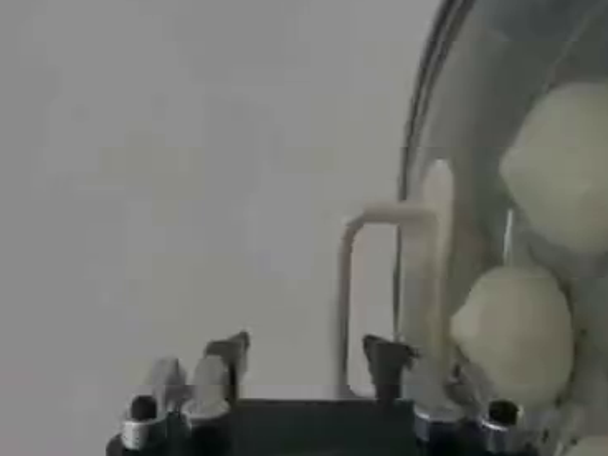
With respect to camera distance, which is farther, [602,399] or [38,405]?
[38,405]

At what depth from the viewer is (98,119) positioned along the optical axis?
528 mm

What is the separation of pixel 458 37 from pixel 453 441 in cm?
20.0

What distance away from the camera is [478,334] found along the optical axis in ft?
0.981

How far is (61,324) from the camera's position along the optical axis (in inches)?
20.91

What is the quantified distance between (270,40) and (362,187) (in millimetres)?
176

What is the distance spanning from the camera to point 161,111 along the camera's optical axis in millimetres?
534

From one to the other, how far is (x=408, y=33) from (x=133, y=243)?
0.352 m

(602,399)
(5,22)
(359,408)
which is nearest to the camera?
(359,408)

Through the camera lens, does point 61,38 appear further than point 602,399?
Yes

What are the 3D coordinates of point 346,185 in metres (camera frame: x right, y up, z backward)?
(0.042, 0.043, -0.549)

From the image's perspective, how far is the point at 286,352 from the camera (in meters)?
0.547

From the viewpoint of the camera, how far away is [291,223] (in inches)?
21.50

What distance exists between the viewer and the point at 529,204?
0.249 metres

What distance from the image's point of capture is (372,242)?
549 millimetres

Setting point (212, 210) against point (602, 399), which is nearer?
point (602, 399)

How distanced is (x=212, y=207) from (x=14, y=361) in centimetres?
24.7

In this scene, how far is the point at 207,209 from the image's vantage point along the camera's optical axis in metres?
0.541

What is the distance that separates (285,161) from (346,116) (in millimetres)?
77

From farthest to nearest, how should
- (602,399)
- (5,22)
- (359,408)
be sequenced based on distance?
1. (5,22)
2. (602,399)
3. (359,408)

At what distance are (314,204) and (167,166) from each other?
15.1 centimetres

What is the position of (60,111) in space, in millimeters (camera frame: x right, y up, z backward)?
(-242, 115, -525)

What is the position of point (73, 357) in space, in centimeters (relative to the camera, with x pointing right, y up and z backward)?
(-23.0, -12.9, -53.5)
